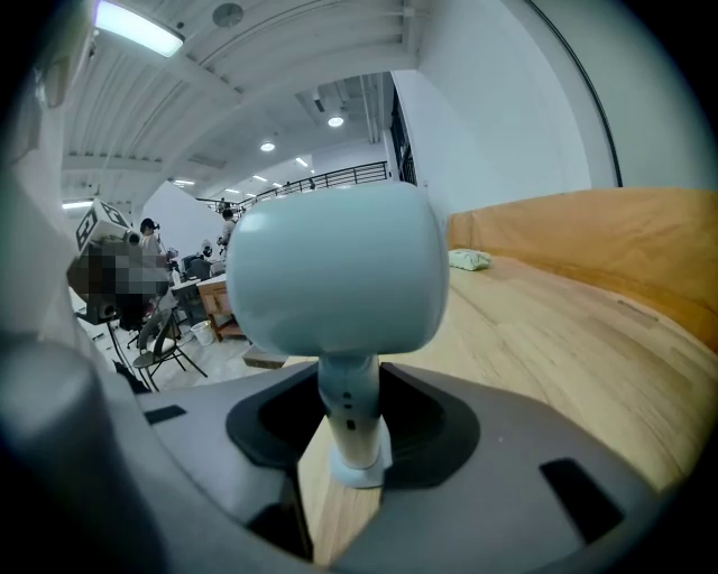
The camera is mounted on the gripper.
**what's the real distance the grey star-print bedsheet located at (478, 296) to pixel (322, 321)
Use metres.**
I can't find the grey star-print bedsheet in this picture.

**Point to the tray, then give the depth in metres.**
I don't see any tray in this image.

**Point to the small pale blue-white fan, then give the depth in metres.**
(336, 269), 0.058 m

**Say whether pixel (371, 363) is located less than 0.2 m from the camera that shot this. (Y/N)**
Y.

